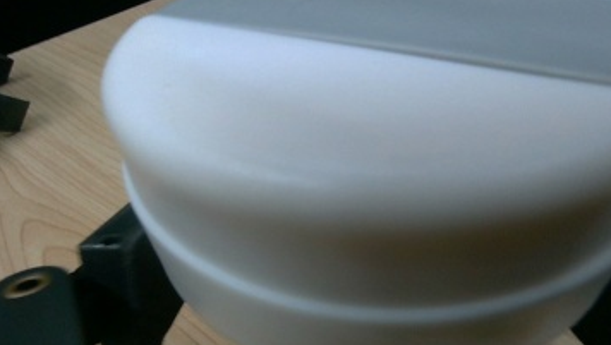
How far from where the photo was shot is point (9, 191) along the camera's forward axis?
0.21 m

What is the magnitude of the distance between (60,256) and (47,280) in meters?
0.14

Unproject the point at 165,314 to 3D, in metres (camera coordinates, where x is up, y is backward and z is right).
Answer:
(-0.029, -0.075, -0.028)

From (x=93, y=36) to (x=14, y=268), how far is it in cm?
28.6

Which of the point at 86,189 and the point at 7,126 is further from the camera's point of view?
the point at 7,126

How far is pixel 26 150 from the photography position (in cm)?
24.3

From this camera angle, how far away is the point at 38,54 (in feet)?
1.19

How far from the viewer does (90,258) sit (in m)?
0.07

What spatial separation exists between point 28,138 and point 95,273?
0.794ft

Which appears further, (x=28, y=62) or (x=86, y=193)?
(x=28, y=62)

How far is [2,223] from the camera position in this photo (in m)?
0.20

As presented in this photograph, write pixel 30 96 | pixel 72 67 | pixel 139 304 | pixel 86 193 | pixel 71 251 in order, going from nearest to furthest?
pixel 139 304 → pixel 71 251 → pixel 86 193 → pixel 30 96 → pixel 72 67

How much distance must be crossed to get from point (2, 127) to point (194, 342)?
21.4 cm

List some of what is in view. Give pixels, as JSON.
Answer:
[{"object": "container", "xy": [385, 181]}]

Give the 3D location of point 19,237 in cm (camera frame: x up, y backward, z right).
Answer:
(-3.2, -18.8, -14.1)

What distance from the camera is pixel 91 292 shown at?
6.7 centimetres

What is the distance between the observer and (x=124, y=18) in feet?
1.35

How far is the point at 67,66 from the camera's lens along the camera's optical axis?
1.104 ft
